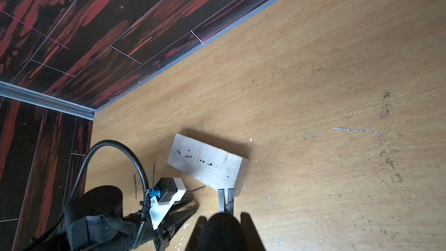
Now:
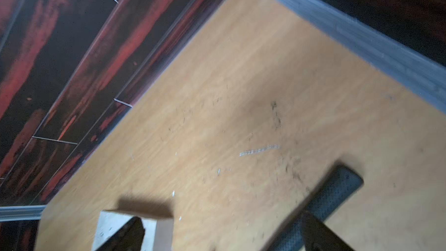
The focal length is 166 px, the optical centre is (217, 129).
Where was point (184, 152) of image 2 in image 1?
[268, 108]
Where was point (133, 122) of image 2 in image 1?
[206, 61]
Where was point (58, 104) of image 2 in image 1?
[142, 20]
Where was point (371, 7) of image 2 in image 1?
out of view
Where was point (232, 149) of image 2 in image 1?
[326, 121]
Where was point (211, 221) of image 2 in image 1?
[289, 172]
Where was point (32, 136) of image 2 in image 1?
[110, 45]
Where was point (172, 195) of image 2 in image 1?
[249, 141]
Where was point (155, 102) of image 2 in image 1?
[238, 48]
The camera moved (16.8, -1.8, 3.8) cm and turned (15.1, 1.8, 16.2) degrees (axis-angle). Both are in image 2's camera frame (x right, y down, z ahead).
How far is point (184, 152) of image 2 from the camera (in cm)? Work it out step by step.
Same point in image 1: (268, 108)
Lens distortion: small
With the camera's turn undone = (268, 108) rotated by (-15.1, -1.8, -16.2) degrees = (260, 139)
Shift in x = 260 - 184 = 76 px
Pixels from centre = 260 - 217 = 43 px
Depth = (focal length * move right - pixels from centre * move ahead) / shift = (166 * 16.8 - 43 * 3.8) / 76 = (2788.8 - 163.4) / 76 = 2625.4 / 76 = 34.5 cm
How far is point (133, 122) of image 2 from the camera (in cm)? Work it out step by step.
Same point in image 1: (206, 61)
Lens distortion: small, but non-square pixels can throw off triangulation
Depth ~ 48.9 cm
